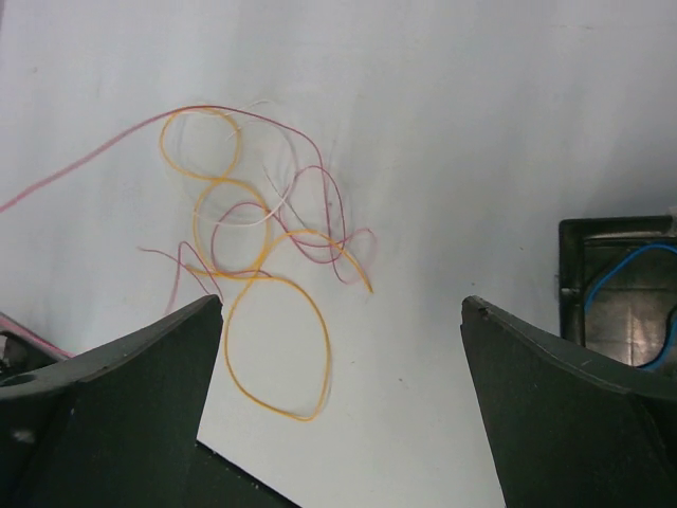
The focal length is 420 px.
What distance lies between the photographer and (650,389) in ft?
0.220

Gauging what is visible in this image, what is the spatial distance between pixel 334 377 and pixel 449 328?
0.328 ft

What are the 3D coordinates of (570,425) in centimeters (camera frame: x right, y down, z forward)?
(4.3, 3.2, 7.8)

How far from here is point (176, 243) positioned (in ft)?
1.335

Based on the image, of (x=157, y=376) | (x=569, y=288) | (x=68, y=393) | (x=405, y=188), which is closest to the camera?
(x=68, y=393)

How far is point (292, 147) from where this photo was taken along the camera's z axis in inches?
13.67

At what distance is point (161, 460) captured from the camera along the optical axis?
10.1 centimetres

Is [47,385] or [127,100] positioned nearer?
[47,385]

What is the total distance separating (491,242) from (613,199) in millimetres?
74

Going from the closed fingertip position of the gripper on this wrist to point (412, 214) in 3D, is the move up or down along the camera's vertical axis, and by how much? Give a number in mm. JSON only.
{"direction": "up", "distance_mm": 48}

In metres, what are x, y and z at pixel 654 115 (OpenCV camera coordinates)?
(0.179, -0.081, 0.235)

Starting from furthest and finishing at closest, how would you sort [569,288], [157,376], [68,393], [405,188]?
[405,188] > [569,288] > [157,376] > [68,393]

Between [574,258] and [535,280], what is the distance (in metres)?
0.080

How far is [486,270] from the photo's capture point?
0.275 metres

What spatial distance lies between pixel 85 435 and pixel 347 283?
0.836 feet

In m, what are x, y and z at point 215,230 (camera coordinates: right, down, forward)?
(-0.119, -0.025, 0.384)

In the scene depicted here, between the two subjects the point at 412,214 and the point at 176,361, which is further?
the point at 412,214

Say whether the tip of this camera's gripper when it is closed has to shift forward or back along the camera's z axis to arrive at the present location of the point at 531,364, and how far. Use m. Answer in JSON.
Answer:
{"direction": "back", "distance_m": 0.056}

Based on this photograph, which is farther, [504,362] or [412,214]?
[412,214]

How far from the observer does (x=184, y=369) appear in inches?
4.54

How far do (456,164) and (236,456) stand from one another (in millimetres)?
311

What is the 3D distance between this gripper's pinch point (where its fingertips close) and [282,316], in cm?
20.8

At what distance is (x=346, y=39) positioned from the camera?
1.069ft

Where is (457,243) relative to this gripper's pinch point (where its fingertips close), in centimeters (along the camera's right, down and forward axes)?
(8.0, -2.6, 13.5)

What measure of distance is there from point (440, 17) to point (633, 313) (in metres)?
0.233

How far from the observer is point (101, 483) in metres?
0.078

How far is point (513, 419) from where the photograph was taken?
104mm
